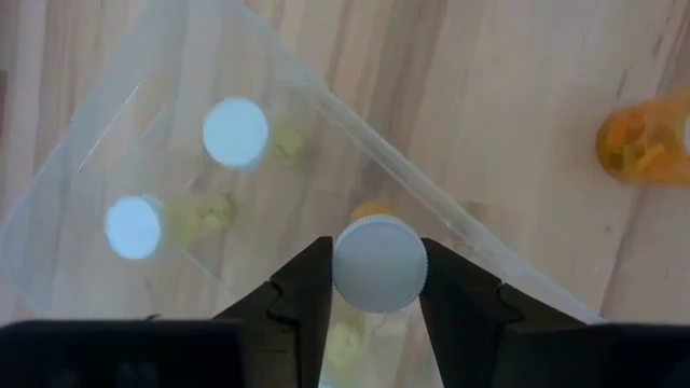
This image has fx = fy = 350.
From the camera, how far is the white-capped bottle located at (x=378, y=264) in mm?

about 100 mm

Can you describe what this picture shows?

A black gripper holds a bottle by its white cap above a clear container with other white-capped bottles, on a striped wooden surface.

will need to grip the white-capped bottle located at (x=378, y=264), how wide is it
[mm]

about 28 mm

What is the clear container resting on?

A wooden surface

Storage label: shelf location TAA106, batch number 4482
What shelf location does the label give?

The label gives shelf location TAA106.

